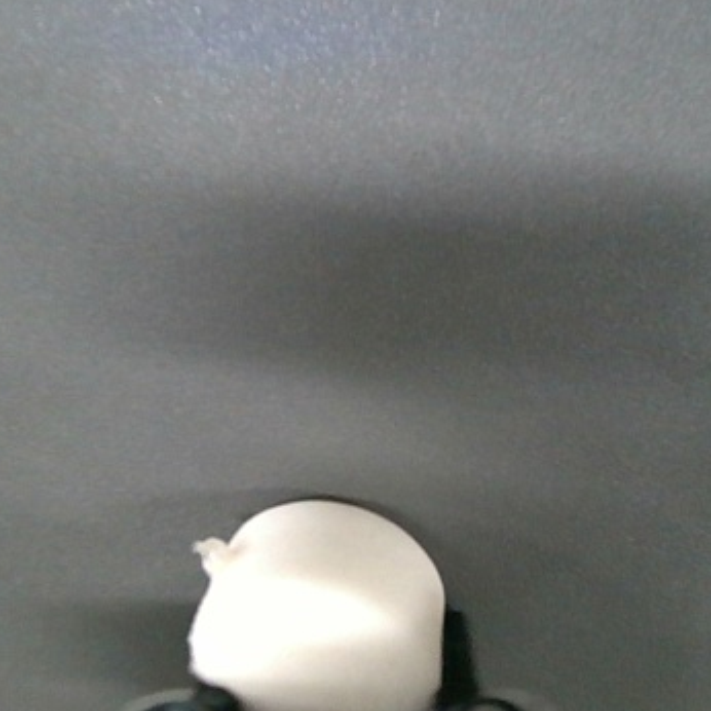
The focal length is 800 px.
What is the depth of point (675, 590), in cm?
15.3
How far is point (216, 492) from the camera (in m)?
0.15
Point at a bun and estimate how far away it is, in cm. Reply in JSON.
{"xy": [323, 609], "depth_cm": 12.6}
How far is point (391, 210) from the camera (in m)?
0.13
